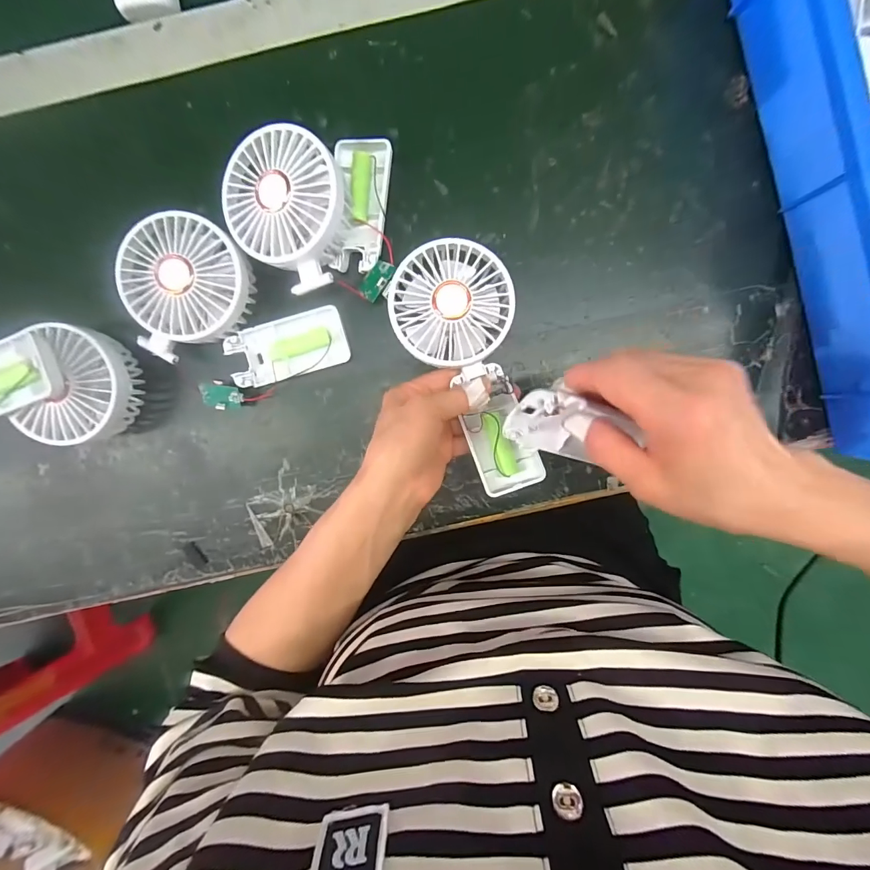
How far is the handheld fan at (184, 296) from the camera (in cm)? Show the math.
Opposite edges: (149, 215), (215, 341)
Real size ~ 10.7 cm
Size in pixels = sqrt((215 - 149)**2 + (341 - 215)**2) = 142 px
Focal length ~ 410 px
Distance from the camera = focal length * real size / size in pixels = 410 * 10.7 / 142 = 30.9 cm
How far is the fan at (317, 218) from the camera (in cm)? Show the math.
Opposite edges: (292, 123), (293, 295)
Real size ~ 12.5 cm
Size in pixels = sqrt((293 - 292)**2 + (295 - 123)**2) = 172 px
Distance from the camera = focal length * real size / size in pixels = 410 * 12.5 / 172 = 29.8 cm
